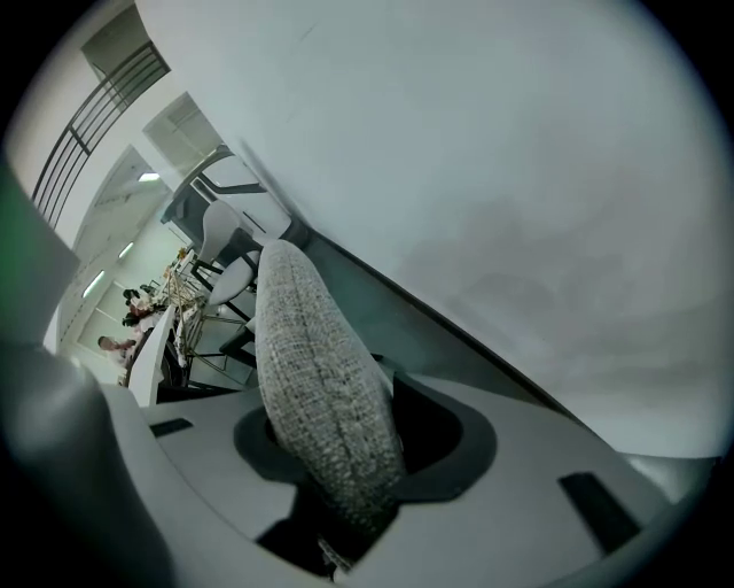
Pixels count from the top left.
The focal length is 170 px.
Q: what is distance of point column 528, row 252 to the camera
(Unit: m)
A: 0.251 metres
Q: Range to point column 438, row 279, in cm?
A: 57.7 centimetres
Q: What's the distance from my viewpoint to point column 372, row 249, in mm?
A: 822 millimetres
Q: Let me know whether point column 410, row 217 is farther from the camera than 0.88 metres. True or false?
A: False
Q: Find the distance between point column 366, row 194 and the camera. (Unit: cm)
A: 51.5 centimetres
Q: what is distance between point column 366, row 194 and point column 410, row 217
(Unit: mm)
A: 173 millimetres
